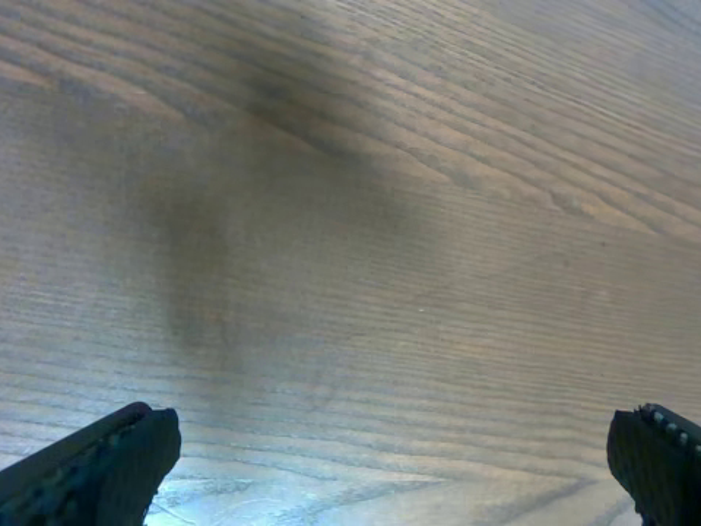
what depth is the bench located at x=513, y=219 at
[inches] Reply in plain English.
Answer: The bench located at x=513, y=219 has a depth from the camera of 12.3 inches.
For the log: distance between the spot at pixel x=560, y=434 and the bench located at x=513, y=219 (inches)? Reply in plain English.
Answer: The spot at pixel x=560, y=434 and the bench located at x=513, y=219 are 5.7 inches apart.
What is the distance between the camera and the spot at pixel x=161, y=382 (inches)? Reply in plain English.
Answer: The spot at pixel x=161, y=382 appears at a camera distance of 9.5 inches.
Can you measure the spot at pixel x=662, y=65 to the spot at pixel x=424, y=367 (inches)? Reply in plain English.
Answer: A string stretched from the spot at pixel x=662, y=65 to the spot at pixel x=424, y=367 would measure 13.2 inches.
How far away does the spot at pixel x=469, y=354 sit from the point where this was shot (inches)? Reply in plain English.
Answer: Measured from the camera, the spot at pixel x=469, y=354 is 11.4 inches away.
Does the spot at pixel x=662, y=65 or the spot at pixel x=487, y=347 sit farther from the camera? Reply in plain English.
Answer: Seen from the camera, of the spot at pixel x=662, y=65 and the spot at pixel x=487, y=347 the further one is the spot at pixel x=662, y=65.
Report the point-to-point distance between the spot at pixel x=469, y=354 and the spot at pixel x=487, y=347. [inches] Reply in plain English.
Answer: The distance separating the spot at pixel x=469, y=354 and the spot at pixel x=487, y=347 is roughly 0.5 inches.
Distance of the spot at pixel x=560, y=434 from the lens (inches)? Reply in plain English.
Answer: The spot at pixel x=560, y=434 has a depth from the camera of 11.8 inches.
